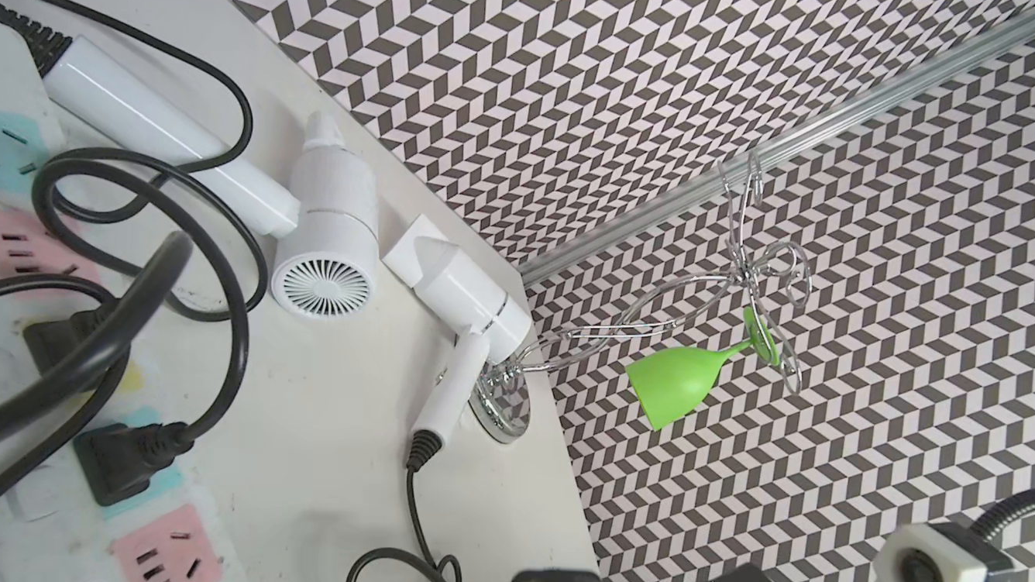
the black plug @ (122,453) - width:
24 mm
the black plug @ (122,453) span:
42 mm
